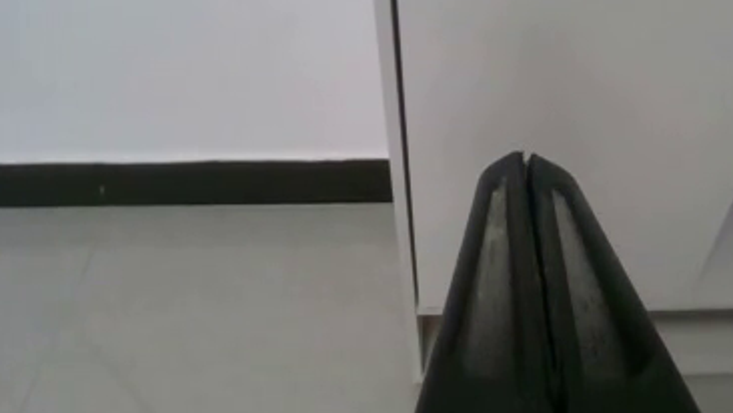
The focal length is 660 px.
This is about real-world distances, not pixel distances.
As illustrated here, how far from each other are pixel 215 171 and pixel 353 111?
20.4cm

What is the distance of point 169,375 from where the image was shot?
0.78 metres

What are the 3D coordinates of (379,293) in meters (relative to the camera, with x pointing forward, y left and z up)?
(0.812, -0.017, -0.107)

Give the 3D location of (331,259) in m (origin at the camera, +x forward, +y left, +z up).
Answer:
(0.849, 0.043, -0.068)

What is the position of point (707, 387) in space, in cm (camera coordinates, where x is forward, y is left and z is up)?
(69.4, -39.0, -20.9)

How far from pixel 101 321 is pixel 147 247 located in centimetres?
11.0

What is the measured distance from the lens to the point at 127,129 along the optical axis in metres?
0.86

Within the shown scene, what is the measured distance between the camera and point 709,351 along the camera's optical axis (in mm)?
713

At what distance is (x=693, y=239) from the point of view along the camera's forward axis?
1.683 feet

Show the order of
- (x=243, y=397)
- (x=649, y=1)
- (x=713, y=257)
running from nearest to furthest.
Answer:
(x=649, y=1) < (x=713, y=257) < (x=243, y=397)

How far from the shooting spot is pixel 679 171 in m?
0.46

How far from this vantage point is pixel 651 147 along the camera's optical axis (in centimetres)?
44.5

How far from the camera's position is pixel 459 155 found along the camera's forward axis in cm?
46.3

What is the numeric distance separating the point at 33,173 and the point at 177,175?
18.4 centimetres

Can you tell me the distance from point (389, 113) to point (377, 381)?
404 mm

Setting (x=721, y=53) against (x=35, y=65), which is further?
(x=35, y=65)

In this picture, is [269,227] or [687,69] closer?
[687,69]

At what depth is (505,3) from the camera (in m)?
0.38

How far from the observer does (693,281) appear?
1.815 feet

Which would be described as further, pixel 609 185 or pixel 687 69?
pixel 609 185

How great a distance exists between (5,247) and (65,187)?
0.11 meters

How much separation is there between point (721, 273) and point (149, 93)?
0.68 meters

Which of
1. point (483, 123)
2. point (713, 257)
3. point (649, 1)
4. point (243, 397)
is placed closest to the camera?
point (649, 1)
